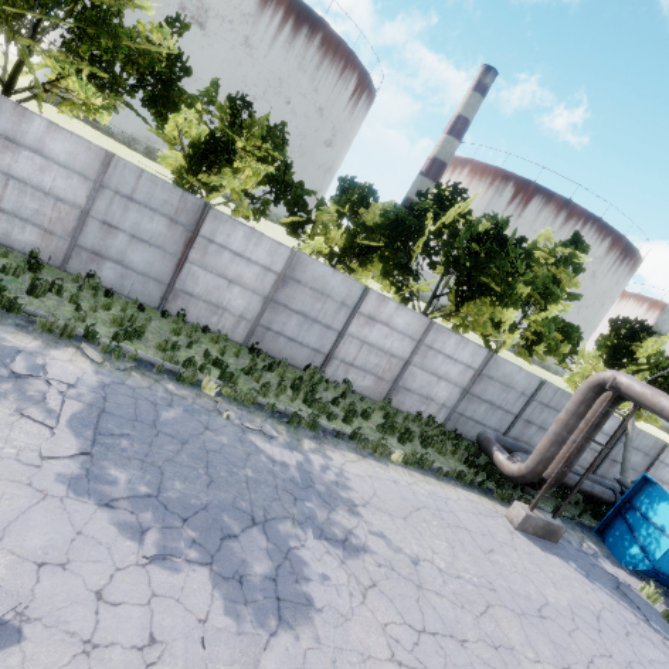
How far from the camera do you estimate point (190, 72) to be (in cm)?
1446

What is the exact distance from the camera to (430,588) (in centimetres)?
862

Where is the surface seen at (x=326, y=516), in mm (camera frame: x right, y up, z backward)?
(-151, -3602, -9024)

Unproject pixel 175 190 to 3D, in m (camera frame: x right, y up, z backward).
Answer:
(-4.68, 4.23, -13.29)

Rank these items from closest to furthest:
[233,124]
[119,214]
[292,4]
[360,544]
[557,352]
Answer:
[360,544]
[119,214]
[233,124]
[557,352]
[292,4]

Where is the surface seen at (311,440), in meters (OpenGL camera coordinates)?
(-0.60, -2.71, -11.68)

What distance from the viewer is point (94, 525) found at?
243 inches

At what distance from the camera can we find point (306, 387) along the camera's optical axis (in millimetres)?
14200

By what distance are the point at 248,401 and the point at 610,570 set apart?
12098 mm

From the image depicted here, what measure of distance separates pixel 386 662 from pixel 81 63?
15905mm

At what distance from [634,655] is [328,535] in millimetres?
7826

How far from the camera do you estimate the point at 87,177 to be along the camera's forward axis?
499 inches

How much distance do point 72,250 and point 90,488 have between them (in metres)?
9.01

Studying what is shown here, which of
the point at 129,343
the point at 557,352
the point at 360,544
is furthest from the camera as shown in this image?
the point at 557,352

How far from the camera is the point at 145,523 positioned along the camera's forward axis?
6.61 metres

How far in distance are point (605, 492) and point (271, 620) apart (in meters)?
16.1

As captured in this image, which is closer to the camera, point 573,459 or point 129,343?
point 129,343

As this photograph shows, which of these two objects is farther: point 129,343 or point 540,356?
point 540,356

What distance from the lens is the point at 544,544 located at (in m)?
13.2

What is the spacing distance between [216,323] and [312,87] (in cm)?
6970

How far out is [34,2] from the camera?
12820mm

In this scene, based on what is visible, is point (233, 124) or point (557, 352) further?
point (557, 352)

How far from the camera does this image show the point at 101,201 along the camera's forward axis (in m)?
13.0
